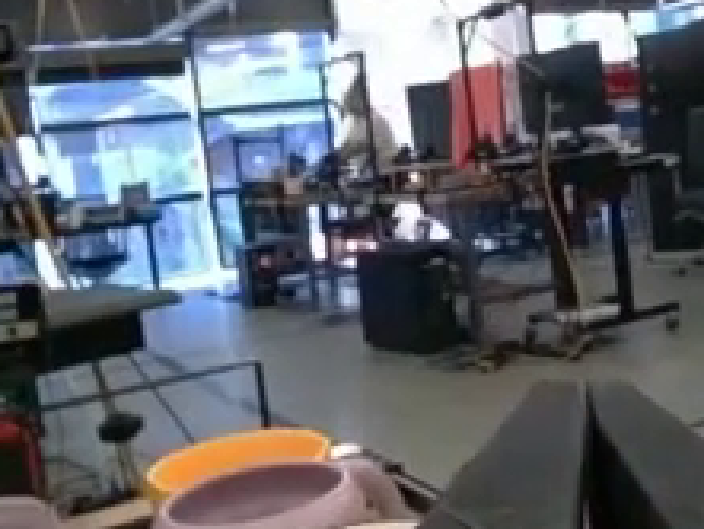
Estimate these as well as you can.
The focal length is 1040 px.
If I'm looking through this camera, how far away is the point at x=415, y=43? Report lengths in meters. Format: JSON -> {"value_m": 5.83}
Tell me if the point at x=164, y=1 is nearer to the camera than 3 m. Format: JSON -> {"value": false}
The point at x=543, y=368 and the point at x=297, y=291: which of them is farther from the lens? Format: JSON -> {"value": "point at x=297, y=291"}
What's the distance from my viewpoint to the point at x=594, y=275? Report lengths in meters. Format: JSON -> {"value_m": 5.11}
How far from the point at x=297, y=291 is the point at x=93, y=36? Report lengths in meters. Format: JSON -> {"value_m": 1.73}
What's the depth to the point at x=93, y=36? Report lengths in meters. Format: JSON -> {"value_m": 5.67}
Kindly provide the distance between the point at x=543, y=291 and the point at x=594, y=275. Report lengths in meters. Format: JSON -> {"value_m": 0.30}
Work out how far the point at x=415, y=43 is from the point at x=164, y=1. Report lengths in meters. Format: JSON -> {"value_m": 1.38}
